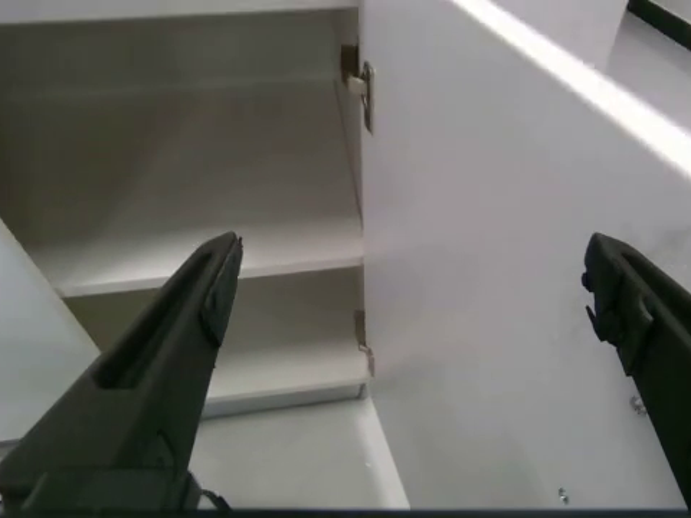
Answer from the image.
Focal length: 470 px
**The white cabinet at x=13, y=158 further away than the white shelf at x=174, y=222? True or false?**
true

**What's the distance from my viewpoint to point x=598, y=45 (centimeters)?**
That's 98.9 centimeters.

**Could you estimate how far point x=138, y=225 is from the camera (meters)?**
I'd say 0.633 meters.

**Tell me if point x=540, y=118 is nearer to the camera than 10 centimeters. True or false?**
false

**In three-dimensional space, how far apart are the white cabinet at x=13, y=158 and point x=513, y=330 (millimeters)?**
Close to 795 millimeters.

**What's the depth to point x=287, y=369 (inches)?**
Estimated at 30.6 inches.

